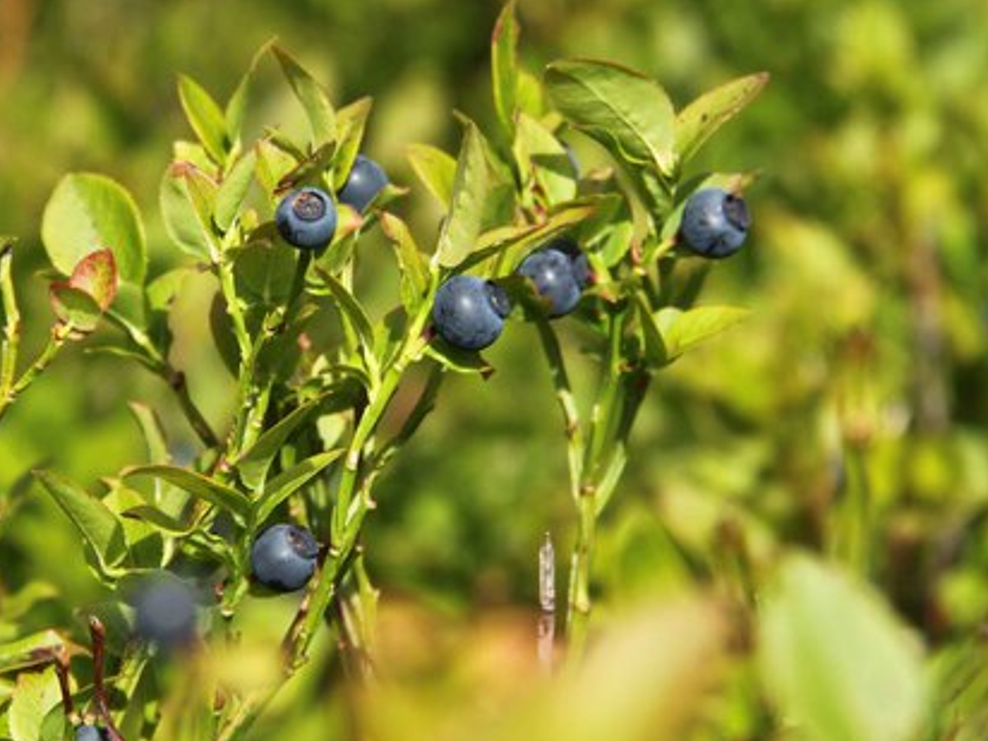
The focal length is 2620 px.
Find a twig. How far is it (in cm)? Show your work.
Location: (545, 605)
Endpoints: (545, 672), (547, 533)
Size in pixels = sqrt((547 - 545)**2 + (672 - 533)**2) = 139 px
Physical size ~ 1.4 cm
Depth = focal length * physical size / size in pixels = 2620 * 1.4 / 139 = 26.4 cm
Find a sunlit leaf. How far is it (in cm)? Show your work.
Location: (94, 226)
Endpoints: (51, 195), (145, 264)
Size in pixels = sqrt((145 - 51)**2 + (264 - 195)**2) = 117 px
Physical size ~ 1.3 cm
Depth = focal length * physical size / size in pixels = 2620 * 1.3 / 117 = 29.1 cm
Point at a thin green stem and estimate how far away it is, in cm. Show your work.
Location: (595, 480)
Endpoints: (571, 655), (619, 315)
Size in pixels = sqrt((619 - 571)**2 + (655 - 315)**2) = 343 px
Physical size ~ 3.8 cm
Depth = focal length * physical size / size in pixels = 2620 * 3.8 / 343 = 29.0 cm
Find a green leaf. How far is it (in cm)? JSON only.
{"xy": [842, 672], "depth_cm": 20.8}
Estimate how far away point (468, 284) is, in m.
0.27
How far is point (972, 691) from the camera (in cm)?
30.3
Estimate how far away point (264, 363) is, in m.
0.28
